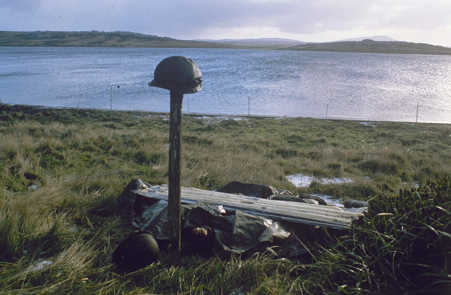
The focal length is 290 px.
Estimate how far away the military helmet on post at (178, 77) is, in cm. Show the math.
Edges: (148, 84), (201, 84)
True size ≈ 38.6 cm
Size in pixels = 201 - 148 = 53 px
Depth = focal length × true size / size in pixels = 290 × 38.6 / 53 = 211.2 cm
